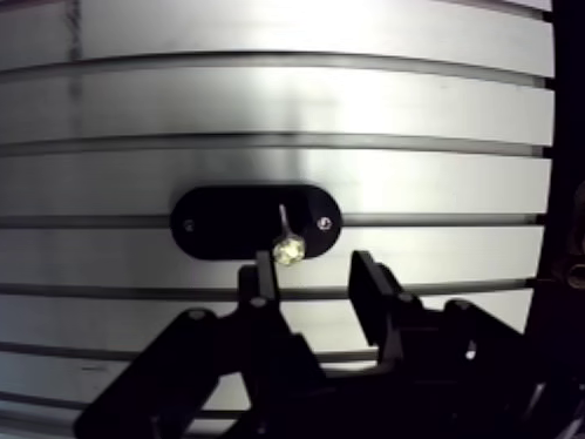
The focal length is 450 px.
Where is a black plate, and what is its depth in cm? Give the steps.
Location: (209, 223)
Opposite edges: (169, 222), (342, 222)
Size in the image = 342 - 169 = 173 px
Actual size ≈ 10.5 cm
Distance = focal length * actual size / size in the image = 450 * 10.5 / 173 = 27.3 cm
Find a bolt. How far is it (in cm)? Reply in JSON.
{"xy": [286, 244], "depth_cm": 22.6}
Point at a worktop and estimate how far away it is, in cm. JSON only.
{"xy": [209, 105], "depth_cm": 26.3}
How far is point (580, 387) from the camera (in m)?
0.09
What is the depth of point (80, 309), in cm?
29.9
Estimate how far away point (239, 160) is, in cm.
27.1
